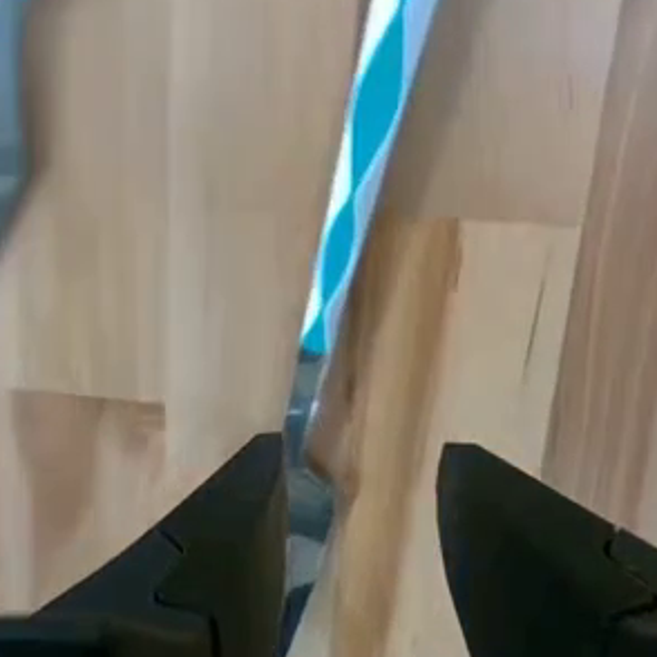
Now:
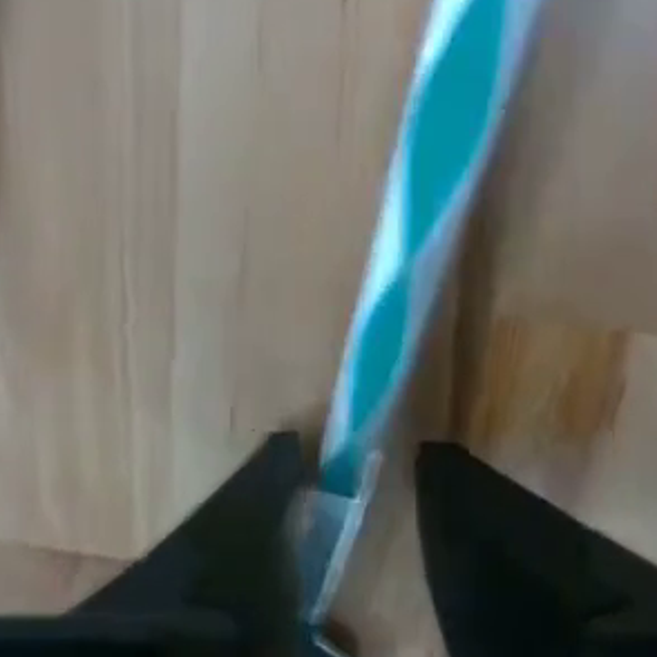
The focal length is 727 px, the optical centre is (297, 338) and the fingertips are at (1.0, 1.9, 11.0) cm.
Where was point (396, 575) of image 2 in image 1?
[359, 418]
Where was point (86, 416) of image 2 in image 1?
[109, 294]
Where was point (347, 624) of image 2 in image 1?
[322, 460]
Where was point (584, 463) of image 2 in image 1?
[441, 316]
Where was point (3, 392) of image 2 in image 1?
[54, 278]
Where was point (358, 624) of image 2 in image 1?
[331, 460]
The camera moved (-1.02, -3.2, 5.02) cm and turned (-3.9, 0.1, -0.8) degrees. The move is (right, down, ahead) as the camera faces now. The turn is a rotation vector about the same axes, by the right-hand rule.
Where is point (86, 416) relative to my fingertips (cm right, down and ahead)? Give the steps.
In image 1: (109, 294)
Lens distortion: small
With the camera's turn undone = (109, 294) rotated by (3.9, -0.1, 0.8) degrees = (107, 241)
Disparity in y = 241 − 416 = -175 px
Pixels from centre = 241 − 338 = -97 px
Depth = (focal length × move down − pixels from centre × move ahead) / disparity = (727 × (-3.2) − (-97) × 5.02) / (-175) = (-2326.4 − (-486.94)) / (-175) = -1839.46 / (-175) = 10.5 cm
Right of the camera = (x − centre x) × depth / focal length = (86 − 297) × 10.5 / 727 = -3.0 cm
Down from the camera = (y − centre y) × depth / focal length = (416 − 338) × 10.5 / 727 = 1.1 cm
From the fingertips = (right, down, depth) − fingertips = (-3.0, 1.1, 10.5) − (1.0, 1.9, 11.0) = (-4.0, -0.8, -0.5) cm
Between the fingers? maybe
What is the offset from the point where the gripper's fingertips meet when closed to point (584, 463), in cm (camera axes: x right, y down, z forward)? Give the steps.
In image 1: (441, 316)
Lens distortion: small
With the camera's turn undone = (441, 316) rotated by (3.9, -0.1, 0.8) degrees = (441, 268)
Disparity in y = 268 − 463 = -195 px
Pixels from centre = 268 − 338 = -70 px
Depth = (focal length × move down − pixels from centre × move ahead) / disparity = (727 × (-3.2) − (-70) × 5.02) / (-195) = (-2326.4 − (-351.4)) / (-195) = -1975 / (-195) = 10.1 cm
Right of the camera = (x − centre x) × depth / focal length = (584 − 297) × 10.1 / 727 = 4.0 cm
Down from the camera = (y − centre y) × depth / focal length = (463 − 338) × 10.1 / 727 = 1.7 cm
From the fingertips = (right, down, depth) − fingertips = (4.0, 1.7, 10.1) − (1.0, 1.9, 11.0) = (3.0, -0.2, -0.9) cm
Between the fingers? maybe
